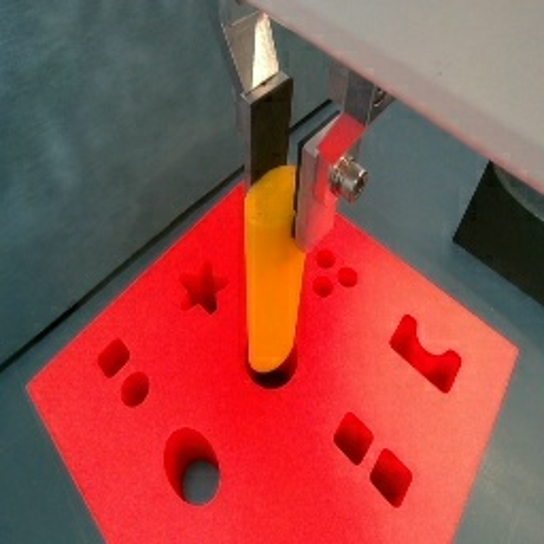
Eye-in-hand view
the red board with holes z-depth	19.6 centimeters
